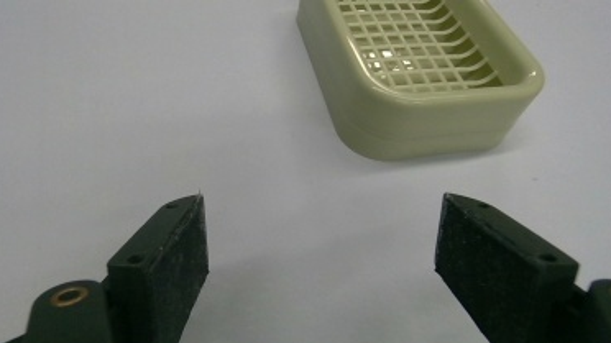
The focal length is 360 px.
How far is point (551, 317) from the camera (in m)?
0.068
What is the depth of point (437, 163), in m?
0.154
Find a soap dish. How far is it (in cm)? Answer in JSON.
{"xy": [429, 73], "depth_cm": 16.4}
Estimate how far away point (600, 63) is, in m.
0.205
